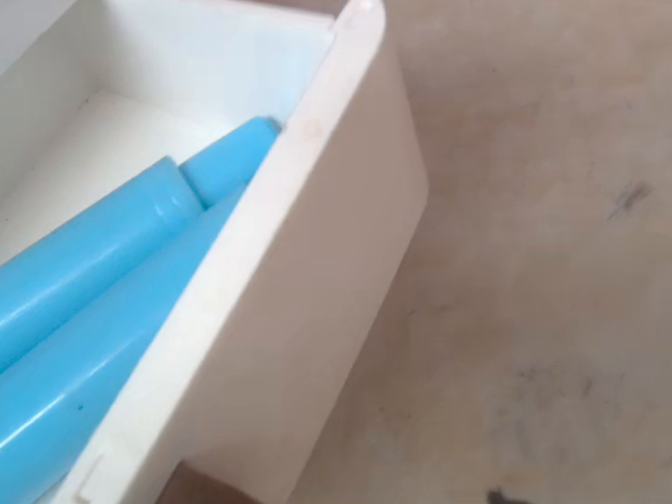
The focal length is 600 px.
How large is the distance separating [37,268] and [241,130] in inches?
3.10

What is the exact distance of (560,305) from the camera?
34.1 centimetres

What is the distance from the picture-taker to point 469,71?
0.45m

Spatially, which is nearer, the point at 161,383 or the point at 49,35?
the point at 161,383

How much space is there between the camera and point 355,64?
0.16 m

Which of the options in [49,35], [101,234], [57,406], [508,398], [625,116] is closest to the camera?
[57,406]

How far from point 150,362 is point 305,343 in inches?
1.85

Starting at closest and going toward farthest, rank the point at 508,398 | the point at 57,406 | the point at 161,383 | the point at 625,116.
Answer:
the point at 161,383 → the point at 57,406 → the point at 508,398 → the point at 625,116

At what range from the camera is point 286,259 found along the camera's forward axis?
0.15 m

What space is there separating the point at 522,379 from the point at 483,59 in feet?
0.79

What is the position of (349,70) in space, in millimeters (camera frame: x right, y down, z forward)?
(4, -46, 159)

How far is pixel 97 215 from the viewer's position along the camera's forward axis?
202 millimetres

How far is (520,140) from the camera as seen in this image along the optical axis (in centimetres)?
40.6

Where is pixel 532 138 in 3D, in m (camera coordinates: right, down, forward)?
(0.134, -0.072, 0.403)

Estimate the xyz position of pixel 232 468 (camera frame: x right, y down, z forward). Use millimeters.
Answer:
(-25, 49, 151)

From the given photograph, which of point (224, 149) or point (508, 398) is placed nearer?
point (224, 149)

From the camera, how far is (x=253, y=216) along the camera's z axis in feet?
0.47

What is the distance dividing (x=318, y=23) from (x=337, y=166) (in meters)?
0.04

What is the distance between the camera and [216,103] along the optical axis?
0.23 metres

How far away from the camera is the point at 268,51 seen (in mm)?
191

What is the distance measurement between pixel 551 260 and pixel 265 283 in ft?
0.84

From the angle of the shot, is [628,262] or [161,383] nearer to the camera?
[161,383]

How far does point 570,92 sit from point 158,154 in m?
0.30
